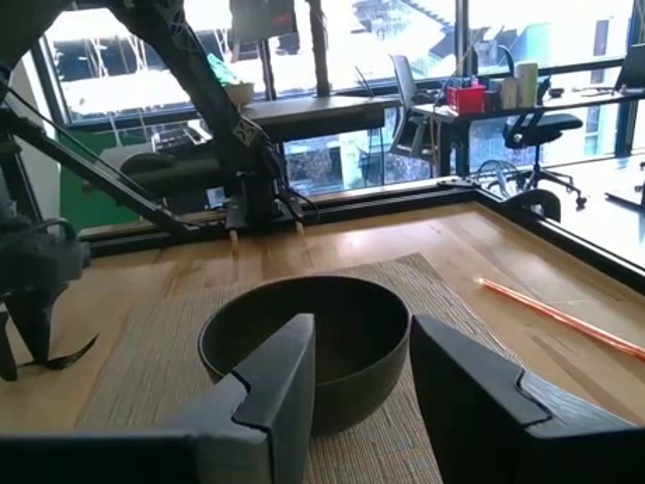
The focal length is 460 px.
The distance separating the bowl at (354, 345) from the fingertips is 0.27 m.
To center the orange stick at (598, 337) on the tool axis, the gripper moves 0.23 m right and 0.15 m down.
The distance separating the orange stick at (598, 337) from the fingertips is 0.37 m.
